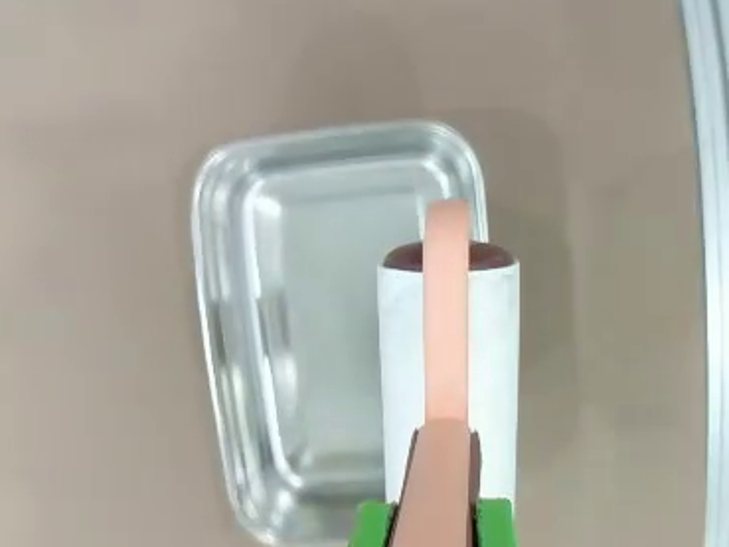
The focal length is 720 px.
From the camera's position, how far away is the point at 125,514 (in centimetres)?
37.8

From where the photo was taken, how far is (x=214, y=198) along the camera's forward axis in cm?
31.6

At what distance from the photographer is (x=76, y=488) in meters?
0.380

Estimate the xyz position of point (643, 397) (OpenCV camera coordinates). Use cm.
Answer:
(14.6, 6.4, 35.3)

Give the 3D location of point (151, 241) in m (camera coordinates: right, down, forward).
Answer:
(-0.113, -0.018, 0.370)

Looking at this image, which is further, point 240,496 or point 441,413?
point 240,496

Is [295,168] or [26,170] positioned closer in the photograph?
[295,168]

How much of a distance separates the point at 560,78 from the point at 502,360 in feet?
0.644

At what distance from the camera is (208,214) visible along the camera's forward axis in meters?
0.314

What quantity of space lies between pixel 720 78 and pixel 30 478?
0.544 meters

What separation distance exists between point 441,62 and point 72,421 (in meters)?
0.279

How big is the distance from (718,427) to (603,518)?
193 millimetres

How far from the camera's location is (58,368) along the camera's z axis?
377mm

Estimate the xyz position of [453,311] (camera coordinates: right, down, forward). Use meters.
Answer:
(0.022, 0.009, 0.174)

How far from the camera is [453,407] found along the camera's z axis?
0.170m

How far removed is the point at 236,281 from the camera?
0.329 meters

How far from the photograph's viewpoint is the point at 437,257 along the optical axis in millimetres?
176

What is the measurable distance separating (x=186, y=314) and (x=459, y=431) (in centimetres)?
23.7

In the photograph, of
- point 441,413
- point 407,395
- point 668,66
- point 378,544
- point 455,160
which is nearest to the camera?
point 378,544

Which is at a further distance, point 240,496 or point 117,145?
point 117,145

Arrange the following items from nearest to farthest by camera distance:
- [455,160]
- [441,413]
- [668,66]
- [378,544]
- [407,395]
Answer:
[378,544] → [441,413] → [407,395] → [455,160] → [668,66]

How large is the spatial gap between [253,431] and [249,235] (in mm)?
93

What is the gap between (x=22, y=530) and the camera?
384 mm
